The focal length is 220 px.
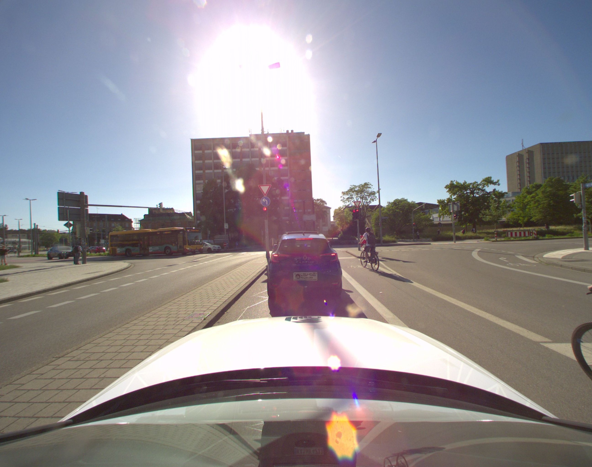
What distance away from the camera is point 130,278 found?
367 inches

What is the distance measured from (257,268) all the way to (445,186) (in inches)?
2055

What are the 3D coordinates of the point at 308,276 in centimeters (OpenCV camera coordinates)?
(19, 101, 518)

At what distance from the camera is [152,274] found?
9.99 metres

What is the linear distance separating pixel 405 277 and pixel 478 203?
46.0 metres

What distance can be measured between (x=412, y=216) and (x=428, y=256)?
30706 mm

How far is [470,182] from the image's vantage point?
4789cm

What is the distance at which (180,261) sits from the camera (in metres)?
16.3

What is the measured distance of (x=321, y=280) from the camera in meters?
4.90

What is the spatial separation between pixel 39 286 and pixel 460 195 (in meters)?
55.8

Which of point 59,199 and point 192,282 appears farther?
point 59,199

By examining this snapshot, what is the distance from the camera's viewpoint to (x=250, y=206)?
1995 inches

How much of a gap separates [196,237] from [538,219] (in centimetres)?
6653

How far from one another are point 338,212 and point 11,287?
74.6 meters

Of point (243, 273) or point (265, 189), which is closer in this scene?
point (243, 273)

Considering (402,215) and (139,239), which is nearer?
(139,239)

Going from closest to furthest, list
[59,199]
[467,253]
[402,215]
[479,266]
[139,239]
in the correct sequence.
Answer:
[479,266]
[467,253]
[59,199]
[139,239]
[402,215]

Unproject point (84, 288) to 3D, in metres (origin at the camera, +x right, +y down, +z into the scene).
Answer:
(-7.49, 1.93, 7.70)

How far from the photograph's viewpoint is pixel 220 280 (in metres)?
6.94

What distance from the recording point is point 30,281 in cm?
1007

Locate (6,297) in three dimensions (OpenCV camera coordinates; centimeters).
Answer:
(-865, 190, 653)

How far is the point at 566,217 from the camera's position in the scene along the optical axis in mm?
45355

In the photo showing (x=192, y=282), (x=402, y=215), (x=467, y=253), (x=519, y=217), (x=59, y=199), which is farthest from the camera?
(x=519, y=217)
